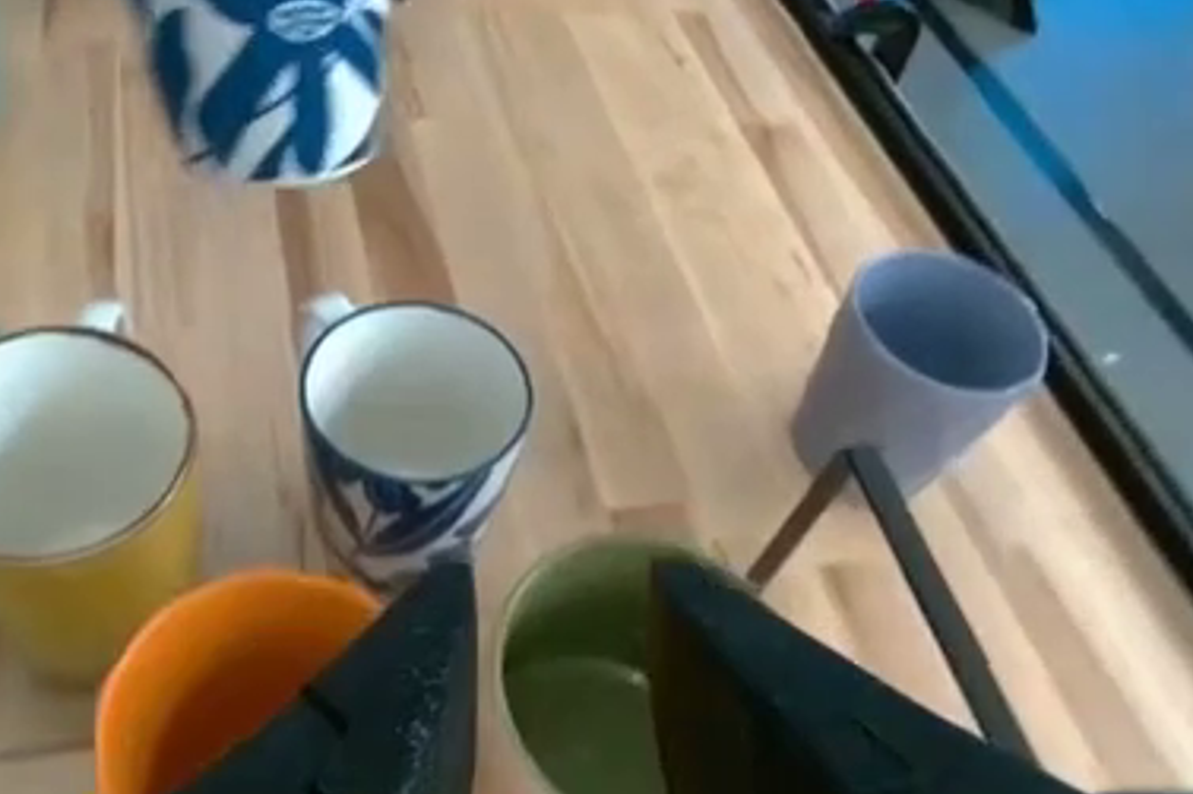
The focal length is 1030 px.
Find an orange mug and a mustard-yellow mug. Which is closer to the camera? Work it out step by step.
Orange mug: at (235, 646), depth ≈ 29.8 cm
Mustard-yellow mug: at (45, 453), depth ≈ 36.9 cm
Compare the depths: 29.8 < 36.9
Answer: orange mug
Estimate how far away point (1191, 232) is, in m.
2.202
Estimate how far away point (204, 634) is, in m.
0.286
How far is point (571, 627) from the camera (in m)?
0.350
